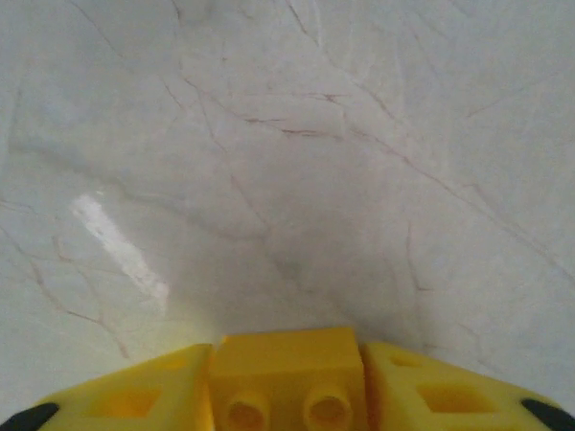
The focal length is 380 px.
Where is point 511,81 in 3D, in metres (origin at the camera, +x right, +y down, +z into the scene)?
(0.049, -0.030, 0.084)

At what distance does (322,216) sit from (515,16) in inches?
2.36

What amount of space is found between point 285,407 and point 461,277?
5.0 cm

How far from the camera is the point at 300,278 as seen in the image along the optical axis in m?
0.091

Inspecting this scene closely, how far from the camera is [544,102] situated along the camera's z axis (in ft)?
0.275

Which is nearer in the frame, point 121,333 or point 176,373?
point 176,373

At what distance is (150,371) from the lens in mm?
75

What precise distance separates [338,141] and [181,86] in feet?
0.126

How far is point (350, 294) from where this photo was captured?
91 mm

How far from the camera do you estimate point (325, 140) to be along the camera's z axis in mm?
87

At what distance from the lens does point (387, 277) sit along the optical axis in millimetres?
90

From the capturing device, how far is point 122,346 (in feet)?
0.312

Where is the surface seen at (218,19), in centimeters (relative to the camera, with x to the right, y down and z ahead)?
(-1.6, -4.4, 8.5)

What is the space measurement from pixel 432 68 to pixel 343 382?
0.070m

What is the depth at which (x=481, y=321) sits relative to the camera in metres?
0.090

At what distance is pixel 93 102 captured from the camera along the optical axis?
0.088 meters

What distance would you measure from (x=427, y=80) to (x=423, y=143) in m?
0.014

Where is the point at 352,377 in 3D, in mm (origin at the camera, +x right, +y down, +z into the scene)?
(13, 33, 75)
